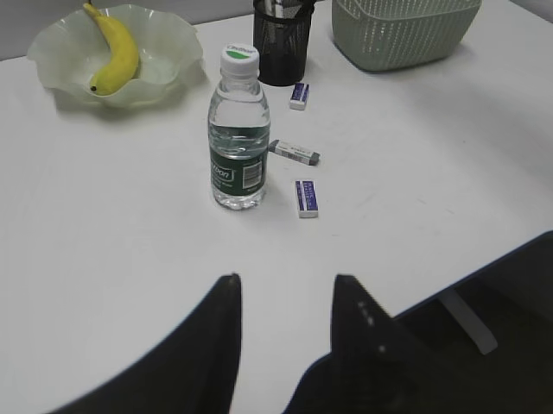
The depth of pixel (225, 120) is 0.367 metres.
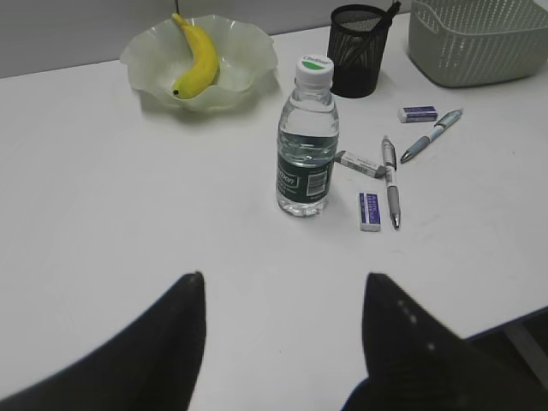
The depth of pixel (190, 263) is 0.412 metres.
